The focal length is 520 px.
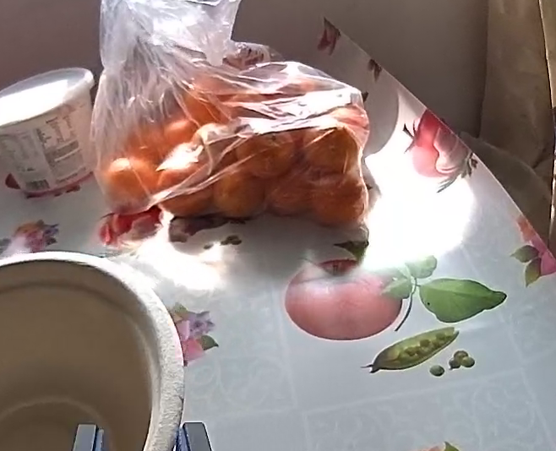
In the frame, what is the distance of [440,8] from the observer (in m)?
0.580

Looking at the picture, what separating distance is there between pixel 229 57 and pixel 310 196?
0.126 metres

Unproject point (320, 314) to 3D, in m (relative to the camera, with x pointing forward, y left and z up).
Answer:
(0.293, -0.025, -0.049)

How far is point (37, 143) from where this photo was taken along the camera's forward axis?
1.336 ft

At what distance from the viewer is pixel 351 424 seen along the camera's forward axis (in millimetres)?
233

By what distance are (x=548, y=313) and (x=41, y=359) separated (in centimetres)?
25.8

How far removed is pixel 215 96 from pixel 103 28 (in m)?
0.097

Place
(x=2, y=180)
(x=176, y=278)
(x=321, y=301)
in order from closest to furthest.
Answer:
(x=321, y=301), (x=176, y=278), (x=2, y=180)

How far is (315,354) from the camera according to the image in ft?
0.884

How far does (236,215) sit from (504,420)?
22.5cm

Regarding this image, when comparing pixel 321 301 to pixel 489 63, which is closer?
pixel 321 301

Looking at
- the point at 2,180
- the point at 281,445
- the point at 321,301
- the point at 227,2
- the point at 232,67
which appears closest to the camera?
the point at 281,445

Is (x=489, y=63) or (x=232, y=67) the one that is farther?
(x=489, y=63)

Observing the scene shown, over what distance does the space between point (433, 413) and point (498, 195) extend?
15.7 cm

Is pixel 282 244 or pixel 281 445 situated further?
pixel 282 244

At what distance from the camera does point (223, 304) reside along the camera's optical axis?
0.305 metres

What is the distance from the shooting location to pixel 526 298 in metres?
0.278

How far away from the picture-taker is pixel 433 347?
0.267 m

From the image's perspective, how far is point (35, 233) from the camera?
15.36 inches

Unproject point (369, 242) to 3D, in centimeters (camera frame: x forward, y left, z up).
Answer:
(34.2, -6.1, -1.0)

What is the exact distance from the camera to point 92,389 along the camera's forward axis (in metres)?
0.161

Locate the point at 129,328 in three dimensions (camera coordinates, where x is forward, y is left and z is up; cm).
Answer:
(15.0, 4.4, -3.1)

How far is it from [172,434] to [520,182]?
0.573 metres
